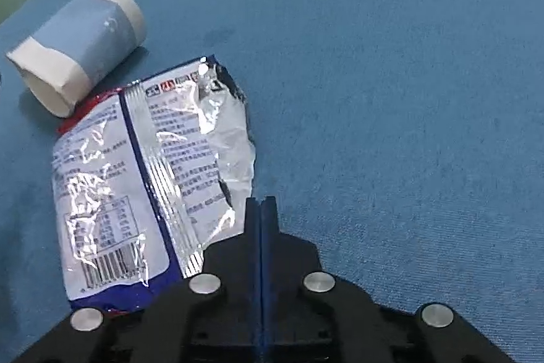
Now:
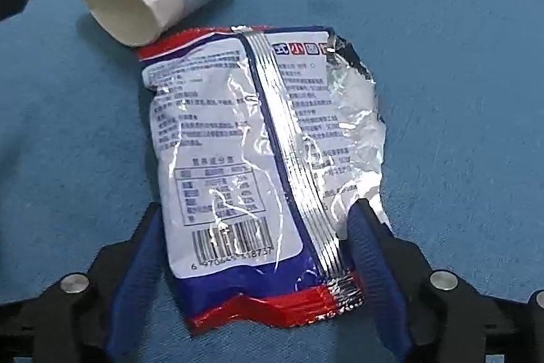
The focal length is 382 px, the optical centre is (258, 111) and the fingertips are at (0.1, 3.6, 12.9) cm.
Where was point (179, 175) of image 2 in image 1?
[68, 219]
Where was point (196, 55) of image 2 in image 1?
[85, 118]
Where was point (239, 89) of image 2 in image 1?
[115, 137]
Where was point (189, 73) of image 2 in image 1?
[75, 136]
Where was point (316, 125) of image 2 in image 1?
[184, 150]
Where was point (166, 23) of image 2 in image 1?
[77, 99]
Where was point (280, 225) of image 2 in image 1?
[152, 245]
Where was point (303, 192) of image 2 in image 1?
[171, 211]
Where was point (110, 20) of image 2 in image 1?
[43, 96]
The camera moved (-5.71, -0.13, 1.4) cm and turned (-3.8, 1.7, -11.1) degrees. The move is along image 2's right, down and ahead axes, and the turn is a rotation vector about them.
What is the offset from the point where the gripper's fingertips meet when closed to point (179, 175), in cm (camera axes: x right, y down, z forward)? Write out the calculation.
In image 1: (68, 219)
Lens distortion: too large to triangulate
Depth ≈ 11.5 cm
Right of the camera = (x − centre x) × depth / focal length = (179 − 258) × 11.5 / 382 = -2.4 cm
Down from the camera = (y − centre y) × depth / focal length = (175 − 111) × 11.5 / 382 = 1.9 cm
From the fingertips = (right, down, depth) − fingertips = (-2.4, 1.9, 11.5) − (0.1, 3.6, 12.9) = (-2.5, -1.7, -1.4) cm
Would closing now pinch that exact spot? no
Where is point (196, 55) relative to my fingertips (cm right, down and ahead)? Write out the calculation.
In image 1: (85, 118)
Lens distortion: too large to triangulate
Depth ≈ 13.9 cm
Right of the camera = (x − centre x) × depth / focal length = (196 − 258) × 13.9 / 382 = -2.3 cm
Down from the camera = (y − centre y) × depth / focal length = (55 − 111) × 13.9 / 382 = -2.0 cm
From the fingertips = (right, down, depth) − fingertips = (-2.3, -2.0, 13.9) − (0.1, 3.6, 12.9) = (-2.4, -5.6, 1.0) cm
Would closing now pinch that exact spot? no
